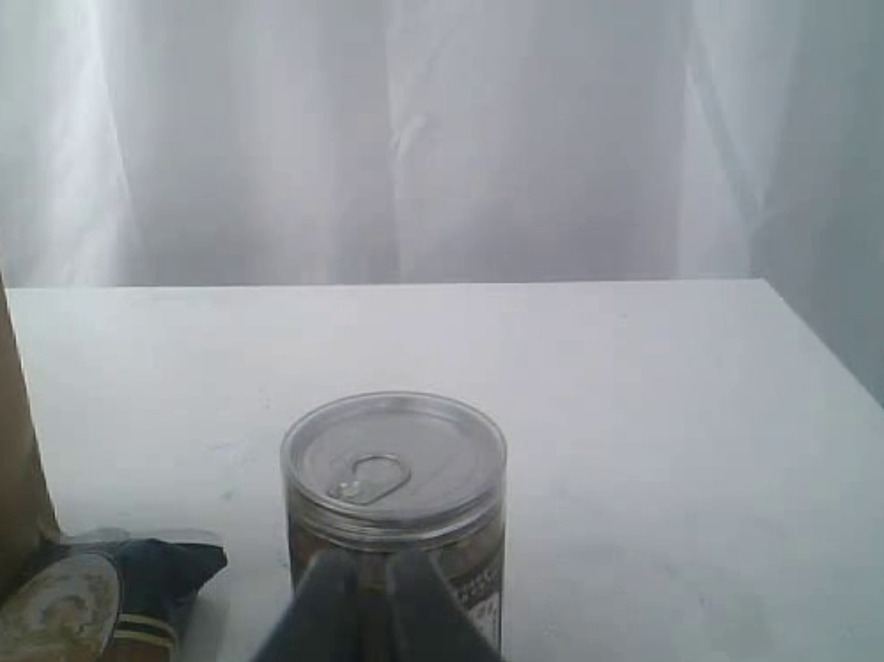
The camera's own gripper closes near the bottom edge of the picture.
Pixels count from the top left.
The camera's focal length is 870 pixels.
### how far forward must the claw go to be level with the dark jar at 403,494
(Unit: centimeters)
Looks like 14.5 centimeters.

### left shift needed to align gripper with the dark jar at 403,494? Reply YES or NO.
NO.

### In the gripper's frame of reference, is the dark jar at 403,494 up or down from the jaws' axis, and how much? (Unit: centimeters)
You'd move 5.4 centimeters down.

